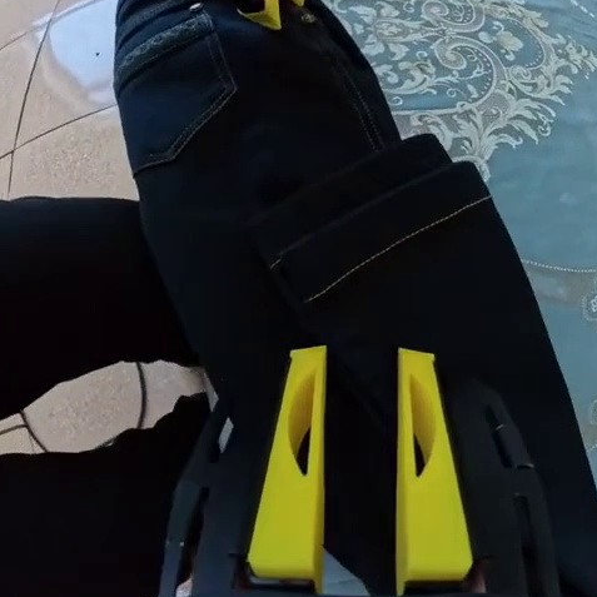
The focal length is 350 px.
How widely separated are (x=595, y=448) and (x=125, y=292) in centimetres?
49.4

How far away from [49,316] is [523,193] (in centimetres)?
43.5

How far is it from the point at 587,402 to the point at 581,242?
0.568 feet

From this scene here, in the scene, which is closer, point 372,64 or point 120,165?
point 372,64

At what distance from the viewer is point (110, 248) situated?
0.882 feet

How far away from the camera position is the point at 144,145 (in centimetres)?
25.1

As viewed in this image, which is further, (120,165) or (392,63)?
(120,165)

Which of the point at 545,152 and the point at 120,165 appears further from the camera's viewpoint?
the point at 120,165

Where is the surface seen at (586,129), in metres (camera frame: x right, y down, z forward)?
(0.324, -0.221, 0.304)

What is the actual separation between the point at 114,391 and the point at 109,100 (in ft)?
2.922

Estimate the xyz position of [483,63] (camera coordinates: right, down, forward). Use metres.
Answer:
(0.188, -0.272, 0.312)

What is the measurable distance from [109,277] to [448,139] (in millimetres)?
322

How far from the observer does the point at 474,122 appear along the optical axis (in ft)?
1.001

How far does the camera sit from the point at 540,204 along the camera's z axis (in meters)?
0.297

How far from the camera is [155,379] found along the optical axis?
0.861 m

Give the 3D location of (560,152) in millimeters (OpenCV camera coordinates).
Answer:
(273, -175, 302)

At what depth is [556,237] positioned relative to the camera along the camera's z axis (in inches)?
11.53

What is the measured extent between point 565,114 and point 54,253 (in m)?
0.522

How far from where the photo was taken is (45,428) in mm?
861

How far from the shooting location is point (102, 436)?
0.860 metres

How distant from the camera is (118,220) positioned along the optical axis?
0.279m
